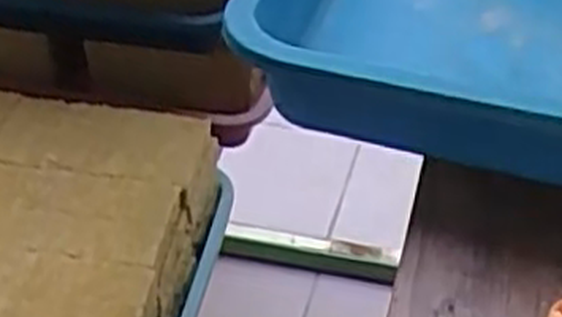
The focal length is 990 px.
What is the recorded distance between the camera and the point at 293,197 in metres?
1.480

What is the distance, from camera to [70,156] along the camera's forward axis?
2.316ft

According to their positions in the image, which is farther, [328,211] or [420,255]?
[328,211]

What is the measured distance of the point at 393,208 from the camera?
1.387 meters

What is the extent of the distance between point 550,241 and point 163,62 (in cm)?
51.7

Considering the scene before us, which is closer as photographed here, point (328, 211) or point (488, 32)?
point (488, 32)

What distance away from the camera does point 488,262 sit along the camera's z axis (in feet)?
1.129

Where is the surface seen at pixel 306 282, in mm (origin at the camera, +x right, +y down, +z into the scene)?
(34, 168, 1338)

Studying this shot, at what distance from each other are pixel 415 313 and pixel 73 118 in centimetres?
46.5

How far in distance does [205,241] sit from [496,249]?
41.9cm

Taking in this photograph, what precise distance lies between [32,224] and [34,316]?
78mm

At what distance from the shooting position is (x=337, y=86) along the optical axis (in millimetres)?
356

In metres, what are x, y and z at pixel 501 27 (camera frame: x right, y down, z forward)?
(0.098, -0.058, 0.457)

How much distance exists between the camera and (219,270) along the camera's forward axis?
1.356 meters

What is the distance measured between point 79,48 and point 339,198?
2.130 ft

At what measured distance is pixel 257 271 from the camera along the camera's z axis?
1358mm

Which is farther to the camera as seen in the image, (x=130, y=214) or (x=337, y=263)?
(x=337, y=263)

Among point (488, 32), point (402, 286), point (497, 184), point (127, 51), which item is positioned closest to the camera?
point (402, 286)

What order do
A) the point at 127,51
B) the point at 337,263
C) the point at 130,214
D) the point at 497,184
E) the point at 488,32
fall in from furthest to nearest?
the point at 337,263
the point at 127,51
the point at 130,214
the point at 488,32
the point at 497,184

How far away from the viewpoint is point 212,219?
765 millimetres

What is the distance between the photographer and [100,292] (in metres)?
0.603

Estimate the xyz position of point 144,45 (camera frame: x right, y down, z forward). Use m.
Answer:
(-0.111, -0.092, 0.801)

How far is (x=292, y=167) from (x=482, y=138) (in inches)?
43.03
